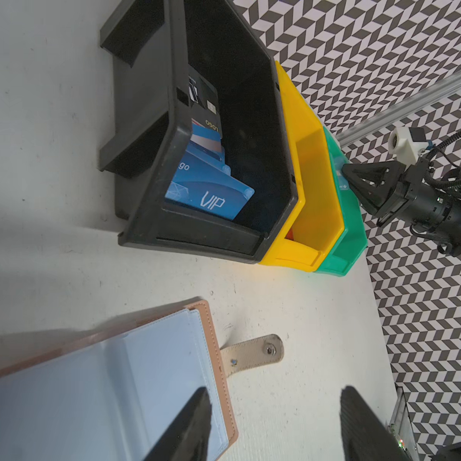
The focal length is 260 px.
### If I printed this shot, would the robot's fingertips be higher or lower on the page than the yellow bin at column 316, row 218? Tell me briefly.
In the shot, the robot's fingertips appear lower than the yellow bin at column 316, row 218.

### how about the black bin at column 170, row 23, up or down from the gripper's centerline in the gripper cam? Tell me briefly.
Needs to go up.

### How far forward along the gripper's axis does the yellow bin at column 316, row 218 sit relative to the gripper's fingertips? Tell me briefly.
That'd be 25.6 centimeters.

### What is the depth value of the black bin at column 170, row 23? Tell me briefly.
I'd estimate 13.9 centimeters.

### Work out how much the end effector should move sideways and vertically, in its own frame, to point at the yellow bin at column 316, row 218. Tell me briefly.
It's 7.0 centimeters right and 3.4 centimeters down.

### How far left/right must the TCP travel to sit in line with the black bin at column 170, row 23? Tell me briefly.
That's 5.0 centimeters left.

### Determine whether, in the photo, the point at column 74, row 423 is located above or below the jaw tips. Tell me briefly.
The point at column 74, row 423 appears below the jaw tips in the photo.

